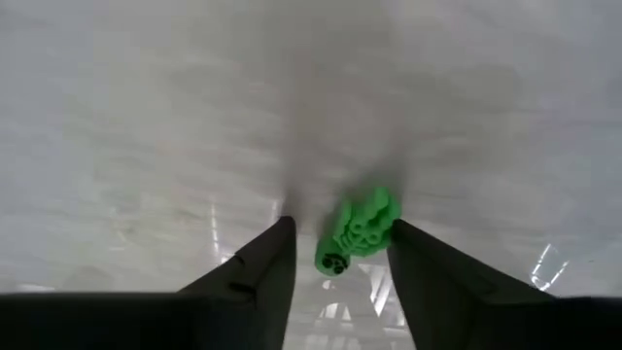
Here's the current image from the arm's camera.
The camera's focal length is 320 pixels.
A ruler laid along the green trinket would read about 3.2 cm.
